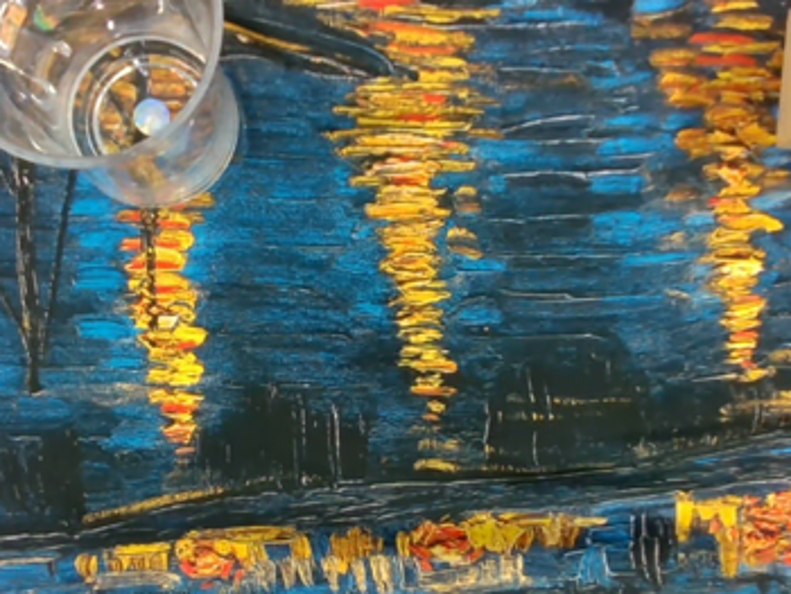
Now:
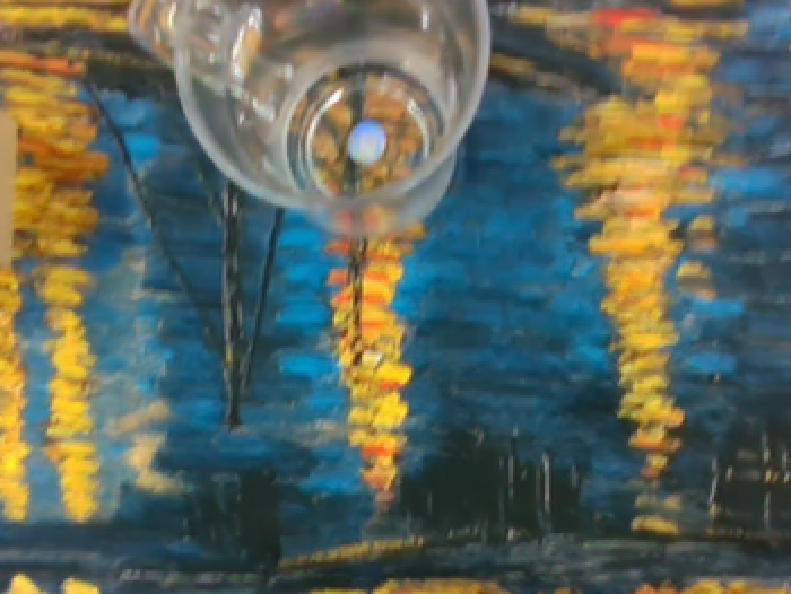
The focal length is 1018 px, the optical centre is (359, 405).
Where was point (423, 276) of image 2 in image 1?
[213, 243]
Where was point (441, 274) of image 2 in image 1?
[230, 240]
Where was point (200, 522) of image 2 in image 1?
[2, 484]
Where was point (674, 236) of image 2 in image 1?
[442, 200]
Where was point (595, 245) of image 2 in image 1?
[371, 210]
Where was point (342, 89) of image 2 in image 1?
[125, 66]
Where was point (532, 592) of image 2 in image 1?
[325, 533]
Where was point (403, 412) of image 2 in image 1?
[199, 371]
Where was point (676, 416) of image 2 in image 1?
[451, 365]
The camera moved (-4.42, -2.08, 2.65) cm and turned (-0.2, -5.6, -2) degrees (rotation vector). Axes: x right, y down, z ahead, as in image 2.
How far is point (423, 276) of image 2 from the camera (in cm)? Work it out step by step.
Same point in image 1: (213, 243)
Lens distortion: small
Corrected for the turn = (213, 243) rotated by (0.2, 5.6, 2) degrees = (319, 238)
Parallax in x = 319 − 423 = -104 px
Pixels from centre = 319 − 359 = -40 px
Depth = (focal length × move right − pixels from centre × move ahead) / parallax = (1018 × (-4.42) − (-40) × 2.65) / (-104) = (-4499.56 − (-106)) / (-104) = -4393.56 / (-104) = 42.2 cm
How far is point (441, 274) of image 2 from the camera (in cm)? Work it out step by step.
Same point in image 1: (230, 240)
Lens distortion: small
Corrected for the turn = (230, 240) rotated by (0.2, 5.6, 2) degrees = (336, 235)
Parallax in x = 336 − 441 = -105 px
Pixels from centre = 336 − 359 = -23 px
Depth = (focal length × move right − pixels from centre × move ahead) / parallax = (1018 × (-4.42) − (-23) × 2.65) / (-105) = (-4499.56 − (-60.95)) / (-105) = -4438.61 / (-105) = 42.3 cm
